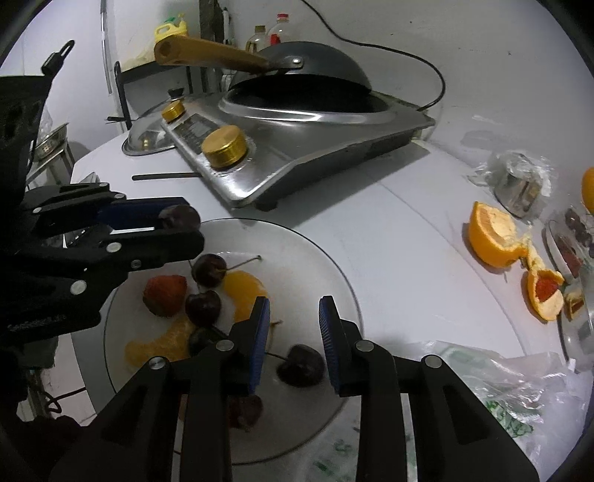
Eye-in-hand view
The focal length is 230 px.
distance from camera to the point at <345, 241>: 0.224 m.
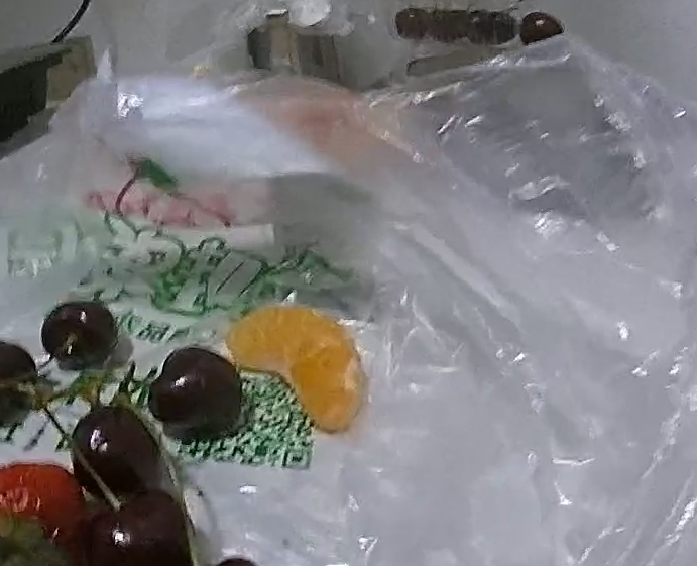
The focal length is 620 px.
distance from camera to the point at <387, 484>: 0.166 m.
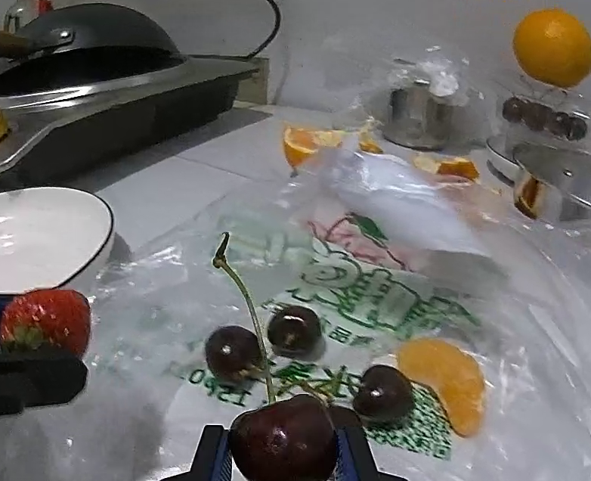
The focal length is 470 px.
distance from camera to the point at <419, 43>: 0.604 m.
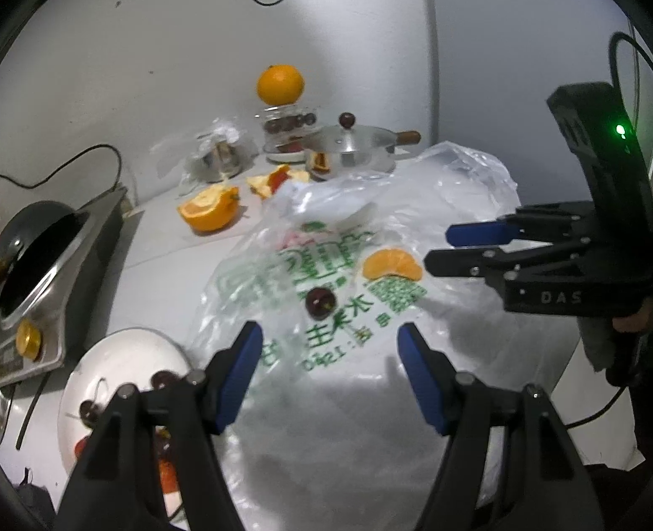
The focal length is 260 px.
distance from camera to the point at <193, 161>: 0.450 m.
